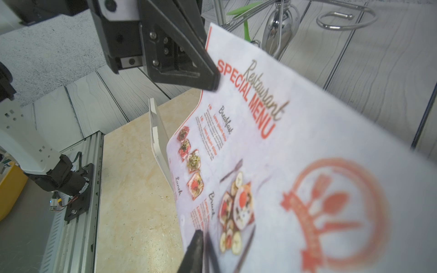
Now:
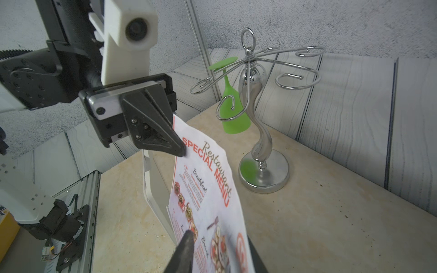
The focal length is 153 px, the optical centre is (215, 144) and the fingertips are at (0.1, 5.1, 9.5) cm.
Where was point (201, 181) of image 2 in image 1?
[227, 121]
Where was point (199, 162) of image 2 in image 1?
[232, 95]
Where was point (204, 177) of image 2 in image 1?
[233, 114]
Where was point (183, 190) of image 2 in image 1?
[193, 135]
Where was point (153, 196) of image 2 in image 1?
[161, 152]
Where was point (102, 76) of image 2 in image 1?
out of view
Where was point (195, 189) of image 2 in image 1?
[215, 132]
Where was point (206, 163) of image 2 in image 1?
[241, 93]
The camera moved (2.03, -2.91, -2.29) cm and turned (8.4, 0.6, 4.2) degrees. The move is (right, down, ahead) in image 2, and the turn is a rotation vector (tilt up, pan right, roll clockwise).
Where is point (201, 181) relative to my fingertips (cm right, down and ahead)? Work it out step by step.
Match in image 1: (227, 121)
Lens distortion: small, but non-square pixels can throw off triangulation
Depth by eye: about 13.0 cm
Right of the camera: about -1.2 cm
Down from the camera: about 2.9 cm
From the fingertips = (right, down, depth) - fingertips = (-1.2, 2.9, 13.0) - (0.1, 5.1, 9.5) = (-1.3, -2.2, 3.5) cm
Between the fingers? no
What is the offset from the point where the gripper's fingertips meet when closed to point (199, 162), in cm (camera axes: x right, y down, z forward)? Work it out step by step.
Match in image 1: (232, 95)
Lens distortion: small, but non-square pixels can throw off triangulation
Depth by eye: about 12.9 cm
Right of the camera = (x - centre x) * depth / focal length = (199 - 215) * 12.9 / 153 = -1.3 cm
Down from the camera = (y - centre y) * depth / focal length = (162 - 144) * 12.9 / 153 = 1.5 cm
From the fingertips = (right, down, depth) - fingertips = (-1.3, 1.5, 12.9) - (0.1, 5.1, 9.5) = (-1.4, -3.6, 3.4) cm
Between the fingers? no
